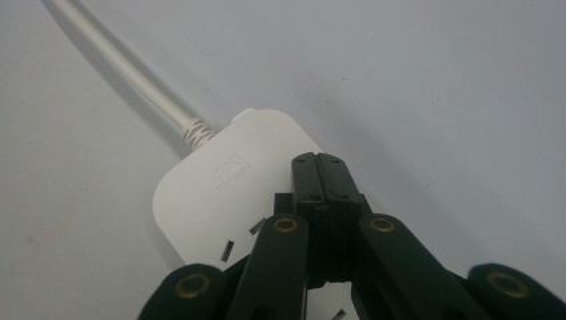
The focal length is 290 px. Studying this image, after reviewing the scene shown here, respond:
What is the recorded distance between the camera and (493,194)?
14.7 centimetres

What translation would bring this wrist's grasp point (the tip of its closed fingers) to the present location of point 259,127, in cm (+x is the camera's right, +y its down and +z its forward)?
(-1.8, -2.0, 0.5)

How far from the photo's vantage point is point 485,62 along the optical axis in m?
0.17

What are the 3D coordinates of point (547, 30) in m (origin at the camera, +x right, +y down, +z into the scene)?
(0.163, -0.080, 0.177)

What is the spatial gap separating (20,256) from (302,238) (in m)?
0.14

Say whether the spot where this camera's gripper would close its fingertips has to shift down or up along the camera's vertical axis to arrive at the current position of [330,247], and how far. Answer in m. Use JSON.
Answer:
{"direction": "down", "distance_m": 0.017}

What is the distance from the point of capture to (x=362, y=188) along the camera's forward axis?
0.14 m

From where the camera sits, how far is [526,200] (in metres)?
0.15

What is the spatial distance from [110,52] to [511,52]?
23.2 centimetres

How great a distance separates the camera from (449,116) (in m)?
0.16

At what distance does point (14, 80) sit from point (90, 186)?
0.248 ft

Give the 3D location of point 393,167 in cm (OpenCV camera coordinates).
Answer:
(5.7, 0.4, 14.8)

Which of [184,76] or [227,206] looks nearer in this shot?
[227,206]

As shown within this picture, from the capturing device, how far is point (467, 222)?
0.14 m

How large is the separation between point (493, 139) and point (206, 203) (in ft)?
0.50

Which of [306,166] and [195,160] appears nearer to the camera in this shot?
[306,166]

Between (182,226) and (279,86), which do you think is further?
(279,86)

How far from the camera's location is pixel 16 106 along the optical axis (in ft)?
0.49

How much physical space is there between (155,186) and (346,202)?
0.10 metres

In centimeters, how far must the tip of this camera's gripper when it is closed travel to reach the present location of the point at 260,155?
1.9

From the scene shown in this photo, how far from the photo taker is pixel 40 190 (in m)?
0.14

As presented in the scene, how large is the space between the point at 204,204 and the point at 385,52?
133 millimetres

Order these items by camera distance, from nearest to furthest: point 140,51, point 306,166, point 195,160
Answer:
point 306,166 → point 195,160 → point 140,51

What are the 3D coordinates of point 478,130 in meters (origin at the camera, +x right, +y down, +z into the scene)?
(0.106, -0.016, 0.156)

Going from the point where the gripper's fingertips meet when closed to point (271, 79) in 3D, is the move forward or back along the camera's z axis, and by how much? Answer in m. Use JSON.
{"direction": "forward", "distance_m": 0.047}

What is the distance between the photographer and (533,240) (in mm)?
141

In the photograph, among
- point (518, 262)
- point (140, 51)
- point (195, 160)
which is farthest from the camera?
point (140, 51)
